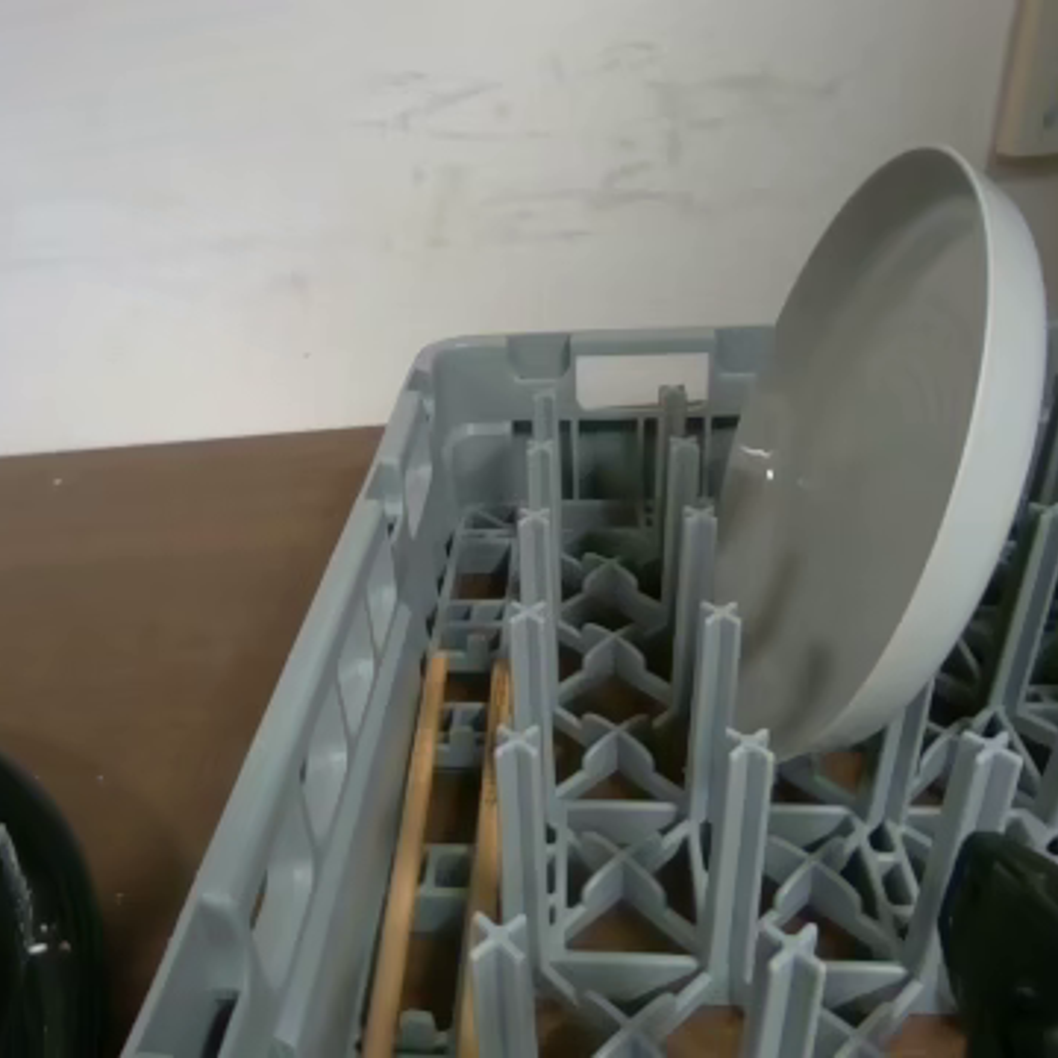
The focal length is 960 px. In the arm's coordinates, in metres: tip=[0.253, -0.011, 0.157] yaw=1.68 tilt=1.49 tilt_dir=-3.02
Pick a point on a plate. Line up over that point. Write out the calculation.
Plate: pixel (877, 468)
Going straight down, the gripper lands: below the image
Error right in the image: about 0.125 m
Error up in the image: about 0.218 m
Image right, in the arm's axes = (cos(yaw), sin(yaw)) = (cos(1.68), sin(1.68)) = (-0.109, 0.994)
Image up, in the arm's axes = (-sin(yaw), cos(yaw)) = (-0.994, -0.109)
Move = error right * image right + error up * image up = 0.125 * (-0.109, 0.994) + 0.218 * (-0.994, -0.109) = (-0.230, 0.100) m
New position = tip + move = (0.253, -0.011) + (-0.230, 0.100) = (0.023, 0.089) m
Length of the move = sqrt((-0.230)^2 + 0.100^2) = 0.251 m
Already lined up (within 0.02 m)? 0.251 >= 0.02, so no
